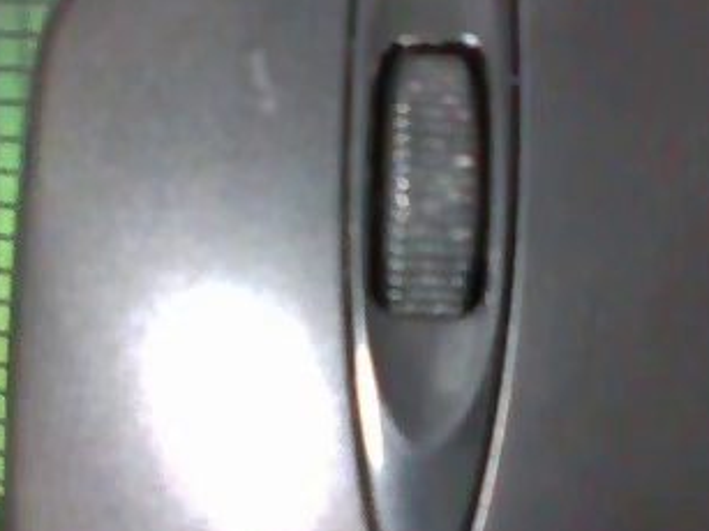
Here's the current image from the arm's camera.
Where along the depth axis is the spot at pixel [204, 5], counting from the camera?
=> About 10.1 cm.
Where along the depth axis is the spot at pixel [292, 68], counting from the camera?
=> About 9.9 cm.
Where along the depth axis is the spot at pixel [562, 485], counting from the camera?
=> About 9.6 cm.
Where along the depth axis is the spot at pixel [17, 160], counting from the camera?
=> About 15.3 cm.
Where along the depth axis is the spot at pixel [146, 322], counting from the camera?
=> About 9.6 cm.
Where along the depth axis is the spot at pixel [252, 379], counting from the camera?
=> About 9.5 cm.
